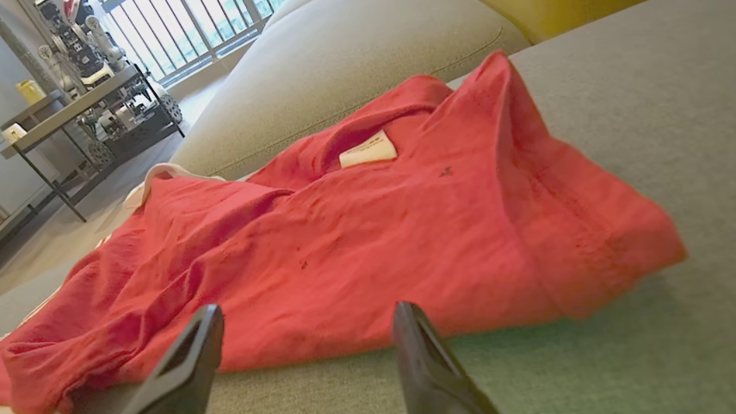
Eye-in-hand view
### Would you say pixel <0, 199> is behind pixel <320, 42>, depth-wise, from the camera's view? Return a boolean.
true

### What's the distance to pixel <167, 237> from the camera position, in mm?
247 millimetres

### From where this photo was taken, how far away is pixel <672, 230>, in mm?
117 millimetres

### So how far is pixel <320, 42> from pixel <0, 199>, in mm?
2333 millimetres

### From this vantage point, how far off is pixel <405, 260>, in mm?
149 millimetres

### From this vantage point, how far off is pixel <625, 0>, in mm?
476 millimetres

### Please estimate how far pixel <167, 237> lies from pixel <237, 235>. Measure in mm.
67 millimetres

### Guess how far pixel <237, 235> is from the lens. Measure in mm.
210 millimetres

